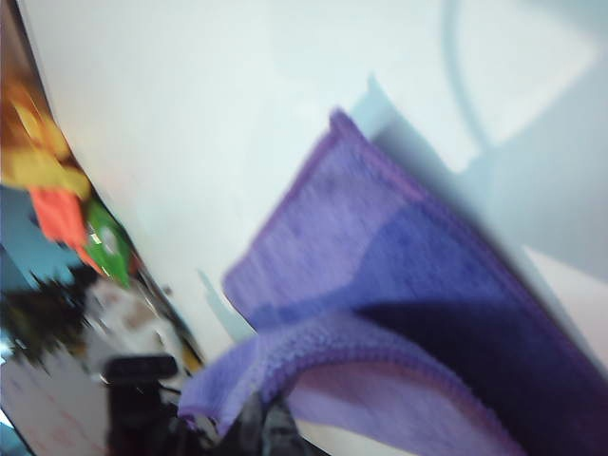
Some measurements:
The spot at pixel (448, 301) and the spot at pixel (235, 177): which of them is farther from the lens?
The spot at pixel (235, 177).

What's the range from the camera to the spot at pixel (220, 90)?
210 mm.

distance camera the spot at pixel (443, 59)
108 mm.

distance from camera to the spot at pixel (75, 262)?
951 mm.

Check whether the spot at pixel (590, 193) lies at a greater depth than the spot at pixel (14, 42). True or false?
False.

Tell me the distance between the spot at pixel (14, 42) and the spot at pixel (220, 90).
591 mm.

